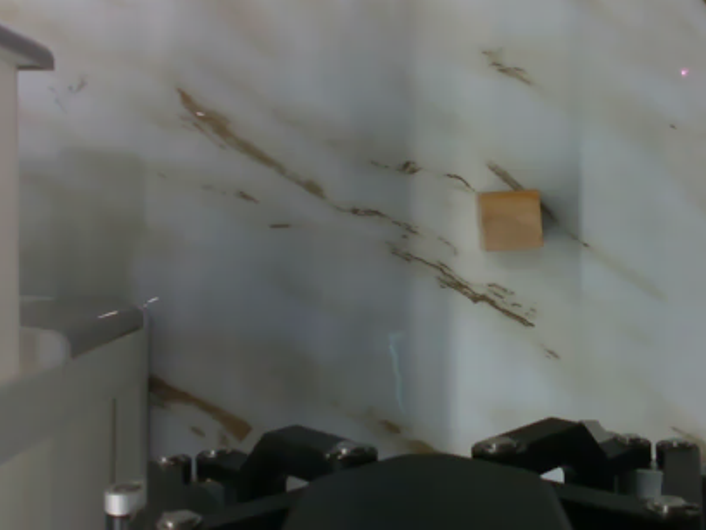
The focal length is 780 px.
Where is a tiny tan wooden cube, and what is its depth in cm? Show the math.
Location: (508, 208)
Opposite edges: (479, 222), (541, 218)
Size in the image = sqrt((541 - 479)^2 + (222 - 218)^2) = 62 px
Actual size: about 3.2 cm
Depth = focal length * actual size / size in the image = 780 * 3.2 / 62 = 40.3 cm
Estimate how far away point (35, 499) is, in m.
0.31
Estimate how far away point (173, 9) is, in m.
0.42
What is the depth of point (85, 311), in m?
0.39
